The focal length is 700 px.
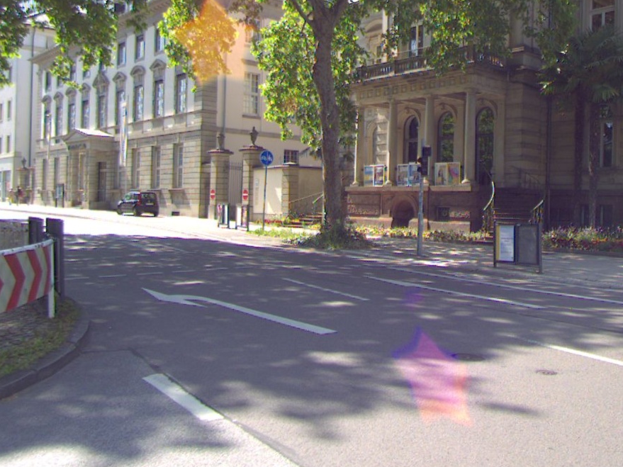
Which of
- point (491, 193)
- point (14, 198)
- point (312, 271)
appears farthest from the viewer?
point (14, 198)

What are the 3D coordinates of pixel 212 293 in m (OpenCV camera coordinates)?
(-1.52, 0.88, 10.92)

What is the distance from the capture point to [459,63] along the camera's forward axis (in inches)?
1000

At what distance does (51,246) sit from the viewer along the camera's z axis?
8.54 meters

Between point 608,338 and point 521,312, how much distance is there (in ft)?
5.29

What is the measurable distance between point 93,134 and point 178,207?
42.1ft

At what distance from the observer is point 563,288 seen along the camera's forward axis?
12025mm

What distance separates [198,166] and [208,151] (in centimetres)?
179

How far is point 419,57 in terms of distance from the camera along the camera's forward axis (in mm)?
28624

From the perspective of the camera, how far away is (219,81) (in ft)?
146

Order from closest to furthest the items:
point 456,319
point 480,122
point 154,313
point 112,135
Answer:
point 456,319, point 154,313, point 480,122, point 112,135

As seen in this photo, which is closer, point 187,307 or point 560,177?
point 187,307

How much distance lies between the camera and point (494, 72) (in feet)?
89.8

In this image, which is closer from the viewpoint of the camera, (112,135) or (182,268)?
(182,268)

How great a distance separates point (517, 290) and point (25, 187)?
63.0 meters

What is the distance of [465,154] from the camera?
26.6m

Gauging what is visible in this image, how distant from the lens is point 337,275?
13.0 metres

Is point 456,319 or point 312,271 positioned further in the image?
point 312,271

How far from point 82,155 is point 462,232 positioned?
37.9m

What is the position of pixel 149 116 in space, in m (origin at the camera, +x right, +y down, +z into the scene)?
(-11.24, -7.89, 49.15)

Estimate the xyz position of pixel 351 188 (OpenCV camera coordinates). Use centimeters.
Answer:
(182, -195, 3163)

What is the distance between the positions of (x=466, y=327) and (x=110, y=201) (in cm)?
4958

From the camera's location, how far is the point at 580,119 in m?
27.4
